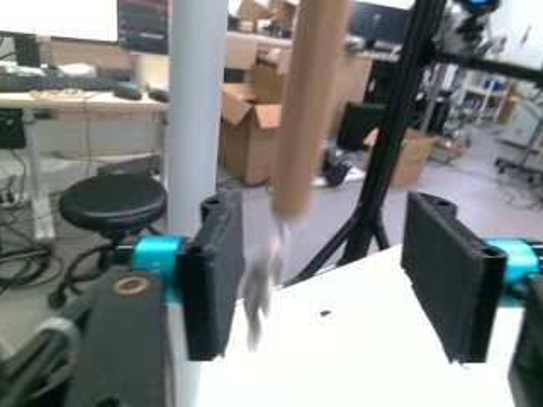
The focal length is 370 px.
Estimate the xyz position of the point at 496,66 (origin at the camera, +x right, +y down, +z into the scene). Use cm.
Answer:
(68.5, -41.6, 108.2)

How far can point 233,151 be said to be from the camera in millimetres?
2429

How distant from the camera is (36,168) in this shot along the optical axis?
5.517 feet

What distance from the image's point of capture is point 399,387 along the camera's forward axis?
1.440 ft

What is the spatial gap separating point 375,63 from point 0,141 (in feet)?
9.94

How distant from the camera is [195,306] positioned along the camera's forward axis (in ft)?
0.25

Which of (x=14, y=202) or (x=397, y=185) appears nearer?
(x=14, y=202)

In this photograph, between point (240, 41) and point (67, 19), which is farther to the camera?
point (240, 41)

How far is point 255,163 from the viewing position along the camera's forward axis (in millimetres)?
2332

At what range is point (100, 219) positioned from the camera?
42.06 inches

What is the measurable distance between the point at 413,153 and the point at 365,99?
1028 mm

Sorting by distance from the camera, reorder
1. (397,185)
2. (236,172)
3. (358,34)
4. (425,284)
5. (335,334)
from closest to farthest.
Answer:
1. (425,284)
2. (335,334)
3. (236,172)
4. (397,185)
5. (358,34)

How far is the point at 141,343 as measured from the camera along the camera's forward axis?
0.175 feet

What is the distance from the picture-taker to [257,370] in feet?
1.43

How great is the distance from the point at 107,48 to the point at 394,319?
1.79 metres

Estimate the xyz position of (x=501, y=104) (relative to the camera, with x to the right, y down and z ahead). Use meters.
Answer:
(3.231, -1.395, 4.992)

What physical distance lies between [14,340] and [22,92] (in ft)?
2.69
